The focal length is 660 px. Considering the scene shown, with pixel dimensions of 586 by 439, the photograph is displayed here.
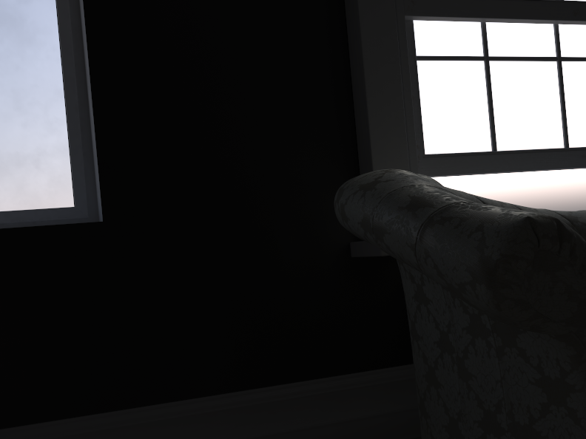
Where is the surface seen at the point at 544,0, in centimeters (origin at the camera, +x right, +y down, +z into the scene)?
(122, -106, 324)

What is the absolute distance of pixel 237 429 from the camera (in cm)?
270

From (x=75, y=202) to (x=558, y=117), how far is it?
2.37m

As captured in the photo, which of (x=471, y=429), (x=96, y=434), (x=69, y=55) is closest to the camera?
(x=471, y=429)

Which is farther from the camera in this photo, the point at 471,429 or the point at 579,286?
the point at 471,429

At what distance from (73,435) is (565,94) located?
279 cm

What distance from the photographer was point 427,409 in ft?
6.43

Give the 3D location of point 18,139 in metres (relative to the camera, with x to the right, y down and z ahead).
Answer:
(-1.19, -0.35, 2.84)

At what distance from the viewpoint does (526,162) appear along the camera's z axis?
3210 mm

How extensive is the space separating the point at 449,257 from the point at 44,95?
2.17 metres

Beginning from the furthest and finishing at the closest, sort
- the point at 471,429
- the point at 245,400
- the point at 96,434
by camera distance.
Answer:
the point at 245,400, the point at 96,434, the point at 471,429

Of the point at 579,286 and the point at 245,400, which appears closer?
the point at 579,286

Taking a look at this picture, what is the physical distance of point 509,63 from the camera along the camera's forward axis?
3247 mm

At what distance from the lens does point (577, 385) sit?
51.9 inches

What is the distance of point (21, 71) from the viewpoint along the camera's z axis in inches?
113

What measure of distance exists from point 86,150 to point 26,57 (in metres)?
0.48

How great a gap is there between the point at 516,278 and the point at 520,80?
2282 mm

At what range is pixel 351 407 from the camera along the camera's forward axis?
9.41 feet

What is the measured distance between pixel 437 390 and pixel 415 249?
1.95ft

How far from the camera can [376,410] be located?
2908mm

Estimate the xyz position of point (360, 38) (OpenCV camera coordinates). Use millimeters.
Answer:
(292, -780, 2878)

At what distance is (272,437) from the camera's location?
108 inches

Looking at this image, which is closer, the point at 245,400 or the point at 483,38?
the point at 245,400
